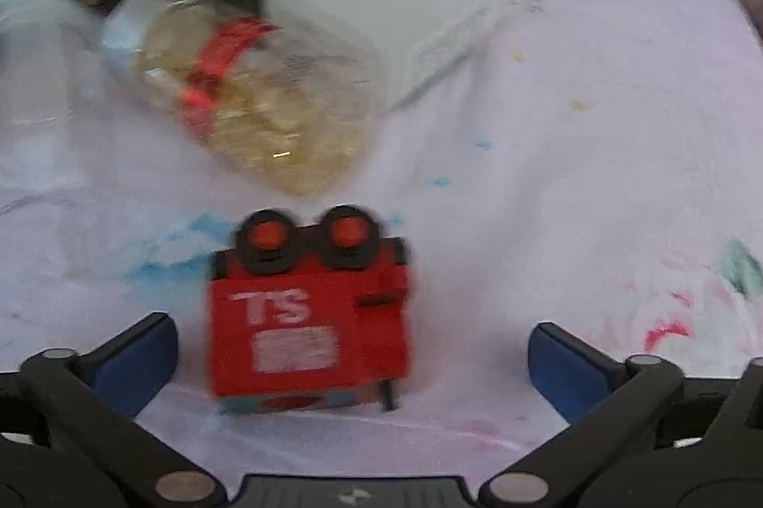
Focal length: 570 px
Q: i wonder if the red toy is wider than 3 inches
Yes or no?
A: no
